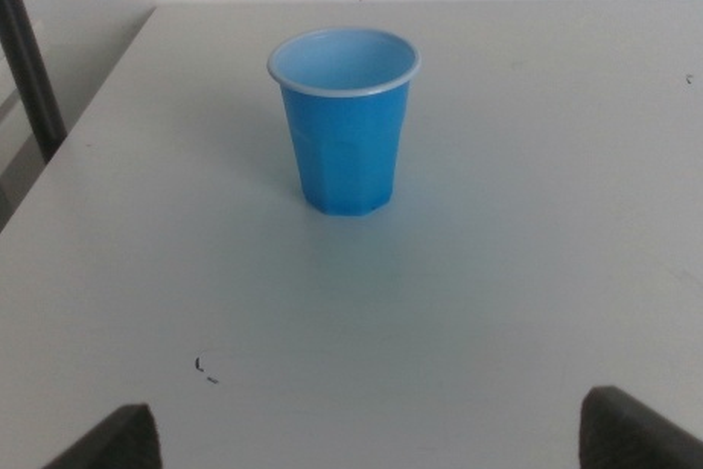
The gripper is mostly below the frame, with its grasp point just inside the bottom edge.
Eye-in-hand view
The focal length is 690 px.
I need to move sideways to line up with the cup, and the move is 0.9 cm left.
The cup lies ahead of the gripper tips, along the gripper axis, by 23.0 cm.
